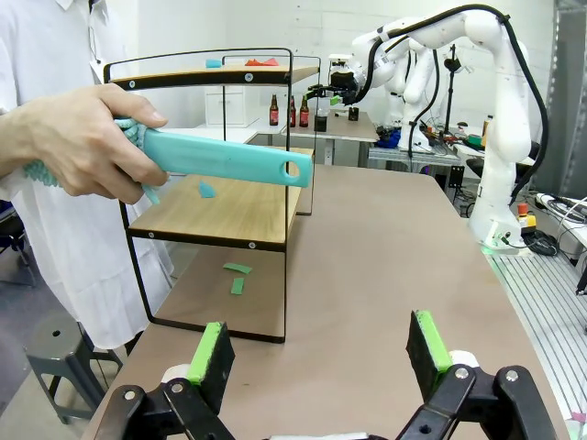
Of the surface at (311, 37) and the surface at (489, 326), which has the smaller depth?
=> surface at (489, 326)
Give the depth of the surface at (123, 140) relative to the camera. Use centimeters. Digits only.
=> 22
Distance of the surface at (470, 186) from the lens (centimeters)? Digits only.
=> 275
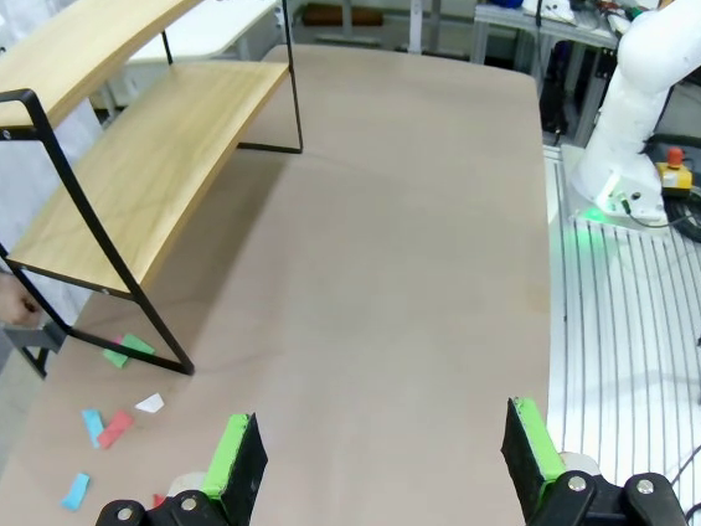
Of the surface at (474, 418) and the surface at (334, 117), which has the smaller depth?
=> surface at (474, 418)
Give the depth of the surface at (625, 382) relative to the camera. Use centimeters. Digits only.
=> 60
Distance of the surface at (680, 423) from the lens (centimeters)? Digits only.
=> 54
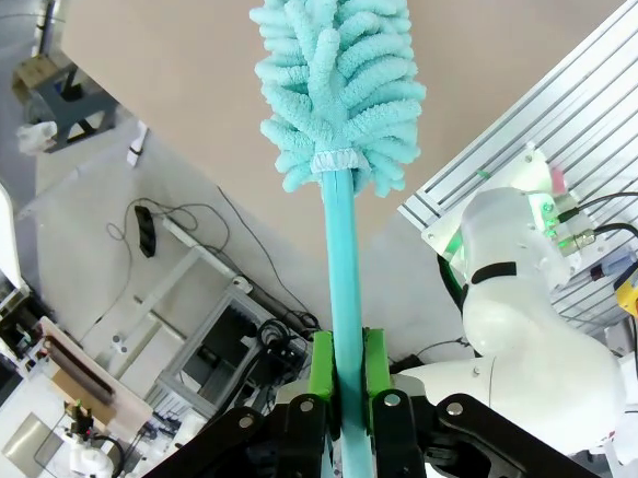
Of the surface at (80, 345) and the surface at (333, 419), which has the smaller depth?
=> surface at (333, 419)
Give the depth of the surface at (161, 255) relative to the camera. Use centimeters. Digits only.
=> 225
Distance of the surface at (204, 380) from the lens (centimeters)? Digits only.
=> 225
